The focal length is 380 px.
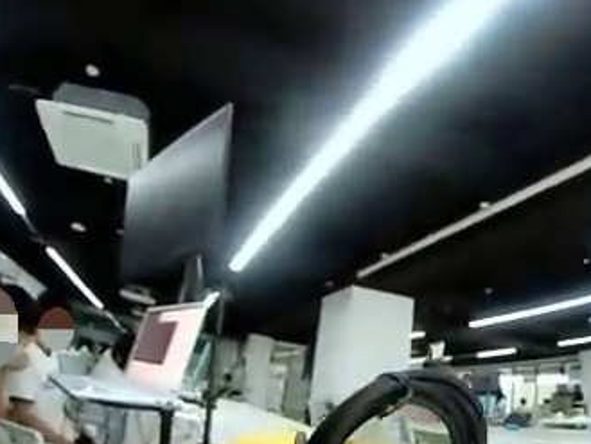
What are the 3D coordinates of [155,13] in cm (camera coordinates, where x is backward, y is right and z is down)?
(-192.4, -84.6, -127.0)

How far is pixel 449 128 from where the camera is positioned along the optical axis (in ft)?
8.27

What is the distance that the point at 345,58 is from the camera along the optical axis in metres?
2.15

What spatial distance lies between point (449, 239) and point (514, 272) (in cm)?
113.8

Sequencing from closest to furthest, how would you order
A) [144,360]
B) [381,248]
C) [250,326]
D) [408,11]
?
[144,360] < [408,11] < [381,248] < [250,326]

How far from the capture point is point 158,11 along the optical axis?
1.92m

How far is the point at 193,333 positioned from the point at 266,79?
1952 mm

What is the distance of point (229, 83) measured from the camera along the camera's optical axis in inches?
95.64

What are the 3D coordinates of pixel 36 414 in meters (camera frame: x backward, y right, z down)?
(-1.269, -1.211, 0.817)

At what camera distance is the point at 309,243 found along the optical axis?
14.454 ft

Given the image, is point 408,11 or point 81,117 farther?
point 81,117

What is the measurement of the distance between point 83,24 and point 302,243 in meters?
3.29

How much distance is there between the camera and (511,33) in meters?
1.71

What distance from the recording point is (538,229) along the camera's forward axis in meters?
3.25

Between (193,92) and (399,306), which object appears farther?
(399,306)

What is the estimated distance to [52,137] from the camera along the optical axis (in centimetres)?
267.8

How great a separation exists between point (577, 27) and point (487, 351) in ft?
15.76

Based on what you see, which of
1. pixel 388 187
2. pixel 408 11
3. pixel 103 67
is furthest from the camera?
pixel 388 187

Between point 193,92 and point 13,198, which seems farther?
point 13,198

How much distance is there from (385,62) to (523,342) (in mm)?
4625

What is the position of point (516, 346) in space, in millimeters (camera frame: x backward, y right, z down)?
(-4679, 3248, 1752)

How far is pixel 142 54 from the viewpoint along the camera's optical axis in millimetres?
2214

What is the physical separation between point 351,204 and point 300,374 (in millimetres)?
2960
